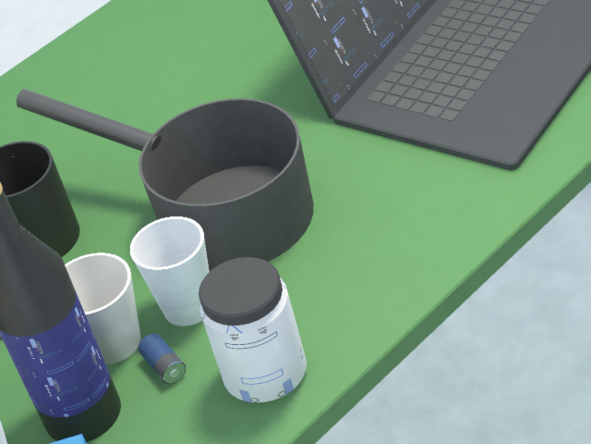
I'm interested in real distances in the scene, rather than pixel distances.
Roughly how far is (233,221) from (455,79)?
350 mm

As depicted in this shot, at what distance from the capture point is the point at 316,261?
4.804 feet

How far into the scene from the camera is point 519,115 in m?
1.555

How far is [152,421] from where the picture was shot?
4.418 ft

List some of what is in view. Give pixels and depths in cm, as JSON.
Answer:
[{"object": "laptop", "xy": [443, 68], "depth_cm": 164.1}]

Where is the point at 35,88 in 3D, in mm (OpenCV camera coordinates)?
(-325, -167, 1789)

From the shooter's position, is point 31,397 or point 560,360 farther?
point 560,360

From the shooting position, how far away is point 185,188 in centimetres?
157.8

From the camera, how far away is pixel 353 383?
4.382 ft

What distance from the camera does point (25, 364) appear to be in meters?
1.274

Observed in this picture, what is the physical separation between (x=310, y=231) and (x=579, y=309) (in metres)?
1.010

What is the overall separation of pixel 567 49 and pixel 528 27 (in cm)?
6.6

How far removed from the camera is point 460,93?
5.249ft

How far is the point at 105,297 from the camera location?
143.4 cm

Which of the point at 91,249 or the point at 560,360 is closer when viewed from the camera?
the point at 91,249

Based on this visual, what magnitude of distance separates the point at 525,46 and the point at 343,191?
11.44 inches

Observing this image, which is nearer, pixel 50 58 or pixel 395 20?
pixel 395 20

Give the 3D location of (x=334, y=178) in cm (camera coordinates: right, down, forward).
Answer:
(4.3, -4.7, 155.4)
